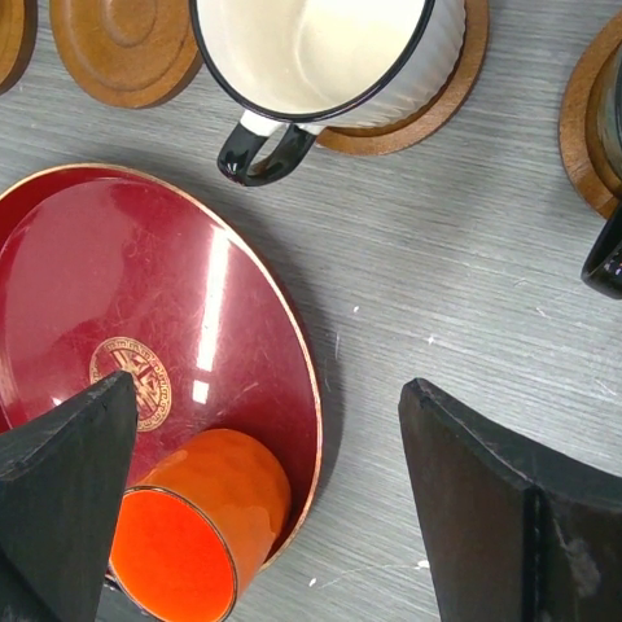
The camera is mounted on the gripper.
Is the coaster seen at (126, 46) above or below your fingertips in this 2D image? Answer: above
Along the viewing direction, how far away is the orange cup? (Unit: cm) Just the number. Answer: 28.4
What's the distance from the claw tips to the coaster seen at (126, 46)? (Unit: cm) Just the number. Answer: 26.3
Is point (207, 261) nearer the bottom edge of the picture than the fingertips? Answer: no
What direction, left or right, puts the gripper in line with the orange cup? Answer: left
